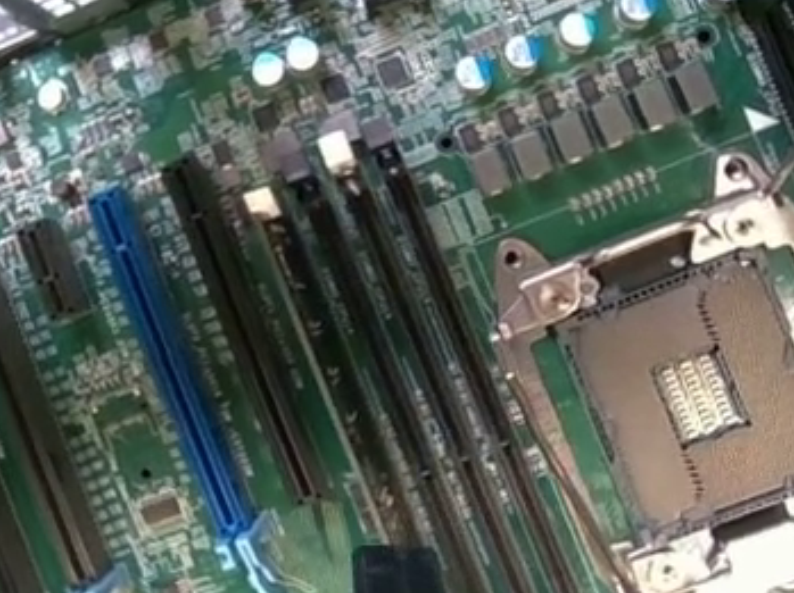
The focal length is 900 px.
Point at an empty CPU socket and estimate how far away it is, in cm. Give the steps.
Position in the image: (713, 407)
Opposite edges: (655, 285), (748, 514)
Size in pixels = √((748 − 655)² + (514 − 285)²) = 247 px
True size ≈ 5.9 cm
Depth = focal length × true size / size in pixels = 900 × 5.9 / 247 = 21.5 cm
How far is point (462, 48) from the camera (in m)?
0.222
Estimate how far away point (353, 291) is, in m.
0.220
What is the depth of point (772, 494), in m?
0.211
